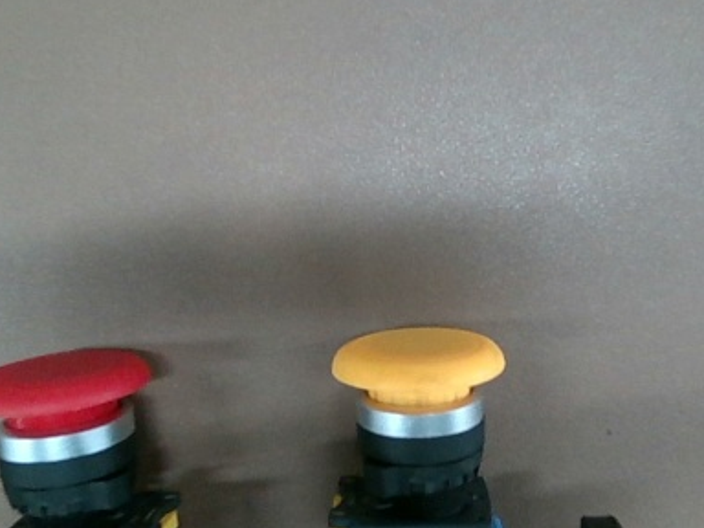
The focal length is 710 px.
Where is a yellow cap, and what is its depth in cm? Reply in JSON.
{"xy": [417, 367], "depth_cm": 15.9}
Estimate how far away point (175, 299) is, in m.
0.182
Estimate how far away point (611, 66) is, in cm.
17.8
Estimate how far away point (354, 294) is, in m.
0.183
